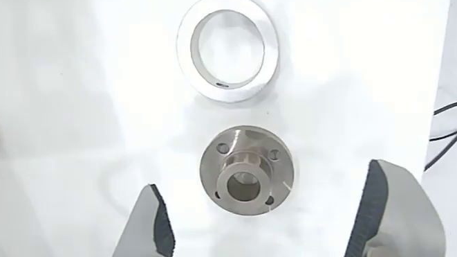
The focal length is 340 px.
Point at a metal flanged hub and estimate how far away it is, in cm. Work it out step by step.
Location: (249, 170)
Opposite edges: (212, 139), (282, 202)
Apparent span = √((282 − 212)² + (202 − 139)²) = 94 px
Physical span ≈ 5.6 cm
Distance from the camera = focal length × physical span / apparent span = 340 × 5.6 / 94 = 20.3 cm
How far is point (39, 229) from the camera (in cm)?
24.2
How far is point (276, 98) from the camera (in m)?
0.189
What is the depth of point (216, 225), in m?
0.232
